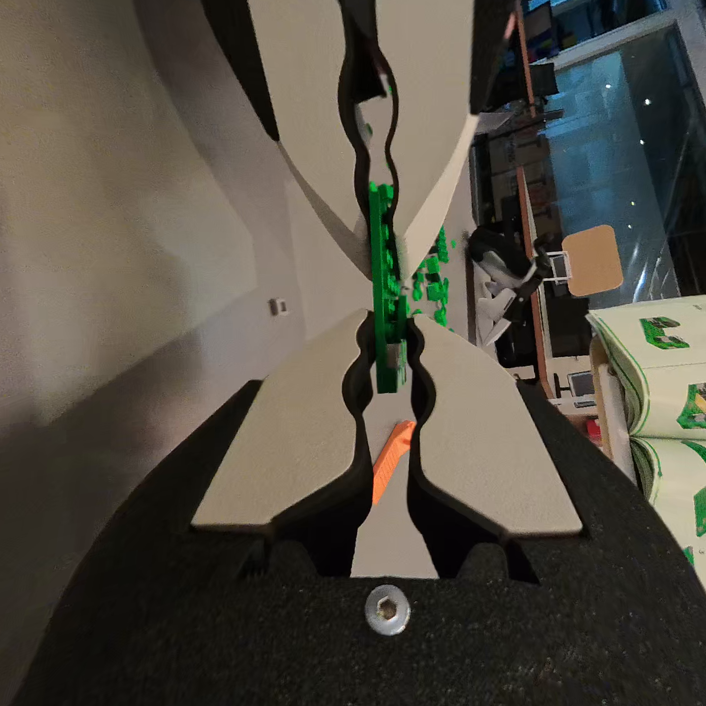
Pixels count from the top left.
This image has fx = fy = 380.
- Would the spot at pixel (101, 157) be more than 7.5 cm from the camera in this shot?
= Yes.
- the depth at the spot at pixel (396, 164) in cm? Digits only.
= 11.5
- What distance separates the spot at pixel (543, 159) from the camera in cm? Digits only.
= 454.7
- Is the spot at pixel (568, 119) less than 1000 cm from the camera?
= Yes.
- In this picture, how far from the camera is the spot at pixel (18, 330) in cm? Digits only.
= 10.6
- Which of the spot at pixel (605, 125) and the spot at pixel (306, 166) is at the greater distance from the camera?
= spot at pixel (605, 125)
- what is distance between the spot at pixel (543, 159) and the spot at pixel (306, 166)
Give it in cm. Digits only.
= 561.5
